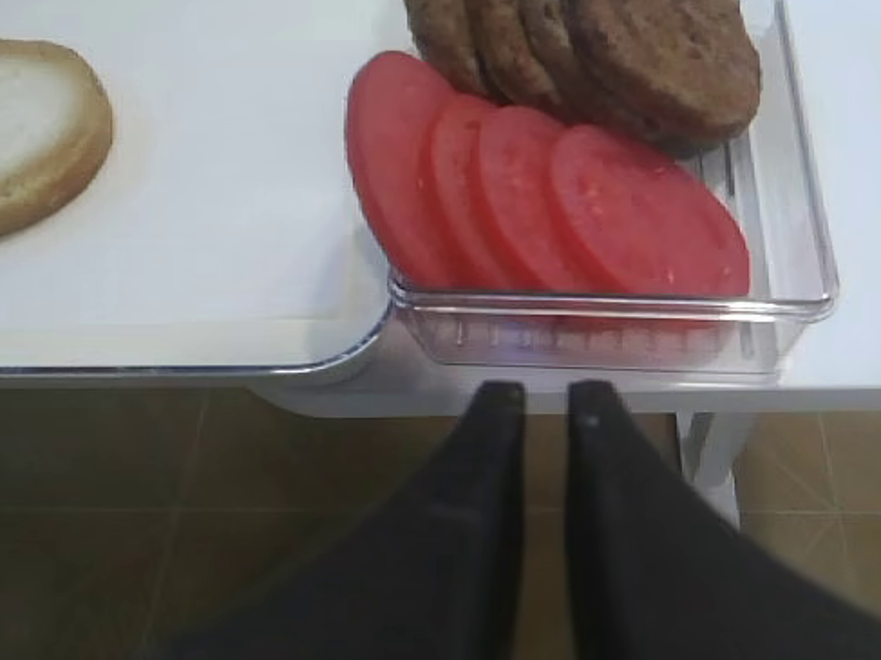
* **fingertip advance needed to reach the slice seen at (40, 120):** 22.9 centimeters.
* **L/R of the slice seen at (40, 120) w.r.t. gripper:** Left.
